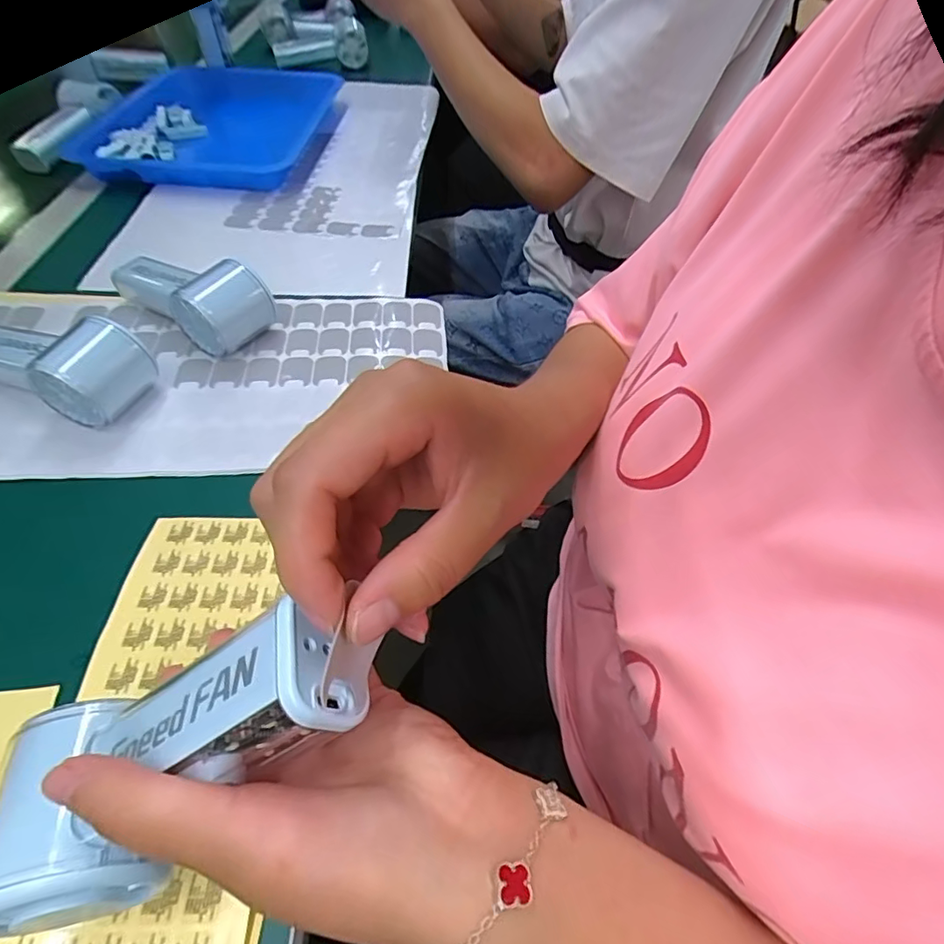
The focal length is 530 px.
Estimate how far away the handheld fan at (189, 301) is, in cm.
44.0
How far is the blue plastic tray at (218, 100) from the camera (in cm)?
70.2
